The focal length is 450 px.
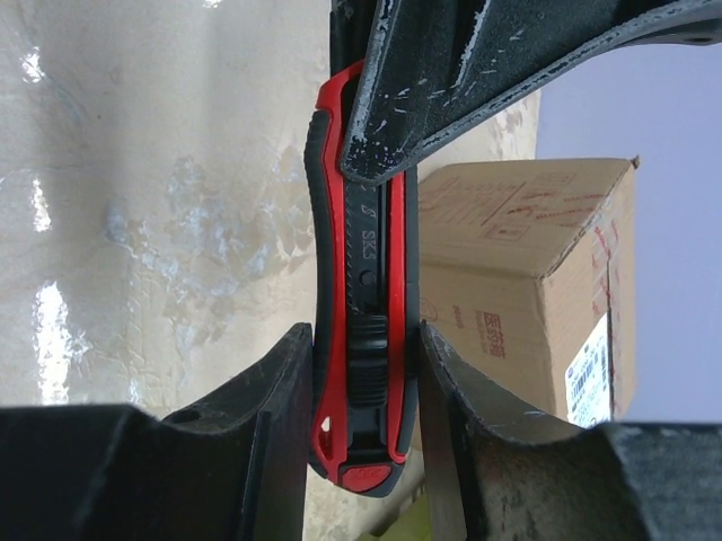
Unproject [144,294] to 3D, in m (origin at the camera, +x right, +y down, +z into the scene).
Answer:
(-0.140, 0.011, 0.274)

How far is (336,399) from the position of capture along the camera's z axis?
8.3cm

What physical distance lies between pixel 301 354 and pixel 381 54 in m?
0.08

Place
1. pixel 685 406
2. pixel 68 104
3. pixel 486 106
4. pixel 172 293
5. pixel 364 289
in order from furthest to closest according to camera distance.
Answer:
pixel 685 406
pixel 172 293
pixel 68 104
pixel 364 289
pixel 486 106

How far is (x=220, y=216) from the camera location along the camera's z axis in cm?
30.4

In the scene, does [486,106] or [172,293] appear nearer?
[486,106]

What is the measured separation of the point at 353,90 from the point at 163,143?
0.20 m

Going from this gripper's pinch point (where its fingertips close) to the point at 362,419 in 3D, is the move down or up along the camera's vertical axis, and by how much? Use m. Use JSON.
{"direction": "down", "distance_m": 0.030}

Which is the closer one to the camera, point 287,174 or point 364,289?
point 364,289

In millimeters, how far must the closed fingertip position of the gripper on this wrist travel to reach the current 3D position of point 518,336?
172

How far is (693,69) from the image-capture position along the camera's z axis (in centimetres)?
52.4

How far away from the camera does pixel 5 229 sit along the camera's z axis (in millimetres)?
220

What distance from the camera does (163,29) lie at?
0.26 meters

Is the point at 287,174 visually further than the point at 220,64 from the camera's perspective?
Yes

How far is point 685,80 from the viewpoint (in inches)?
20.84

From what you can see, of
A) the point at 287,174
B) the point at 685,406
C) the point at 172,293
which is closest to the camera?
the point at 172,293

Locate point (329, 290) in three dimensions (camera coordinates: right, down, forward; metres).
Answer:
(-0.012, 0.004, 0.134)

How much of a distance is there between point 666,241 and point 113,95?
0.61m

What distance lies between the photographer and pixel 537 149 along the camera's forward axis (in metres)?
0.65

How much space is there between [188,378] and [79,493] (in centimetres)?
29.6

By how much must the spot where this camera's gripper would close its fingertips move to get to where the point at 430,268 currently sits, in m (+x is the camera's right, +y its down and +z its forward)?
(0.044, -0.024, 0.162)

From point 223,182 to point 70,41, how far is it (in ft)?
0.36

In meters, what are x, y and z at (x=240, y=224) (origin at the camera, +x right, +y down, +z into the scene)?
(-0.092, -0.038, 0.316)

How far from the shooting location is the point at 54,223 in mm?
235

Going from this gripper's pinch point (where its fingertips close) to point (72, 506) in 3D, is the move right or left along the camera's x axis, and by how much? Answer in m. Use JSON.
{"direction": "left", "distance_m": 0.019}

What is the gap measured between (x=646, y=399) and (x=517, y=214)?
1.370 feet

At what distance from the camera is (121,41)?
0.806 feet
